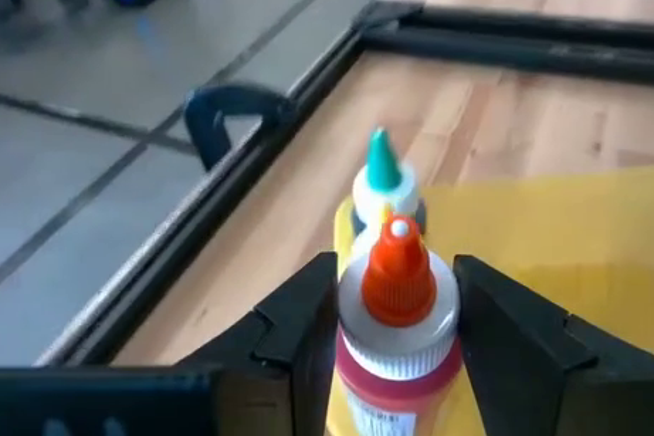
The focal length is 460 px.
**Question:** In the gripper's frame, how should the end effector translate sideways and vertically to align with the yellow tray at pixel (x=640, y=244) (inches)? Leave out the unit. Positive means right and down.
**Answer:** +6.0, +2.4

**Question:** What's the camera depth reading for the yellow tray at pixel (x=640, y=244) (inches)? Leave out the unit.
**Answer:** 10.4

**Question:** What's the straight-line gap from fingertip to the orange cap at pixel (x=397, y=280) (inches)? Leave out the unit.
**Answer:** 1.0

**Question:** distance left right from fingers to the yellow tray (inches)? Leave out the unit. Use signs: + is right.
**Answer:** +6.0

